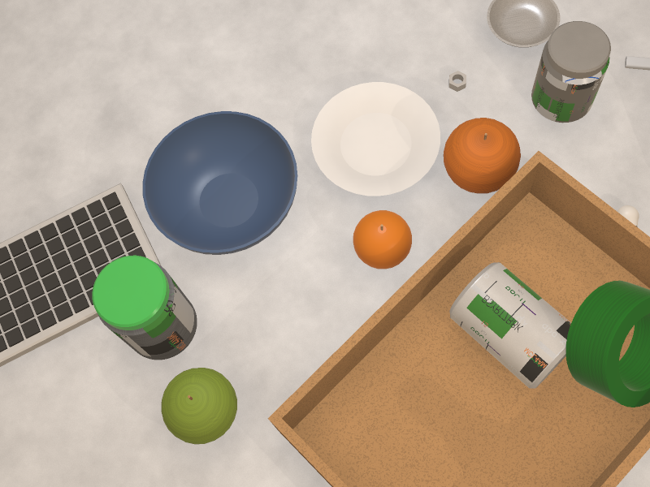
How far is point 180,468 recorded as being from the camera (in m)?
0.835

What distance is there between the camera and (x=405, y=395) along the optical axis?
840 millimetres

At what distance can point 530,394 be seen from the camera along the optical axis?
2.725 ft

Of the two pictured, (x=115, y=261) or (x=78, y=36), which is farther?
(x=78, y=36)

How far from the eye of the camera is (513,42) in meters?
0.976

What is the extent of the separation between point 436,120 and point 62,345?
476 millimetres

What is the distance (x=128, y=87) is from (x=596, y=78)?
53.7 cm

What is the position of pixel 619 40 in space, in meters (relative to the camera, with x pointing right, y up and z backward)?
(0.344, 0.236, -0.974)

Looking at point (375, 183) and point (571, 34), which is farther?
point (375, 183)

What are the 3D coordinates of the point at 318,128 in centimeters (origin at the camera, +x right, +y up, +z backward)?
(-0.8, 13.0, -94.4)

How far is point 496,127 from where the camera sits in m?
0.867

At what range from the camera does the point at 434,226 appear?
2.978 feet

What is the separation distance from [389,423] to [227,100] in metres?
0.423

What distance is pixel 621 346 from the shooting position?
2.408ft

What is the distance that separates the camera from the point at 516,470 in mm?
805

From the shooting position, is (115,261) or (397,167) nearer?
(115,261)

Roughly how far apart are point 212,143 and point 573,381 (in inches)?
18.26
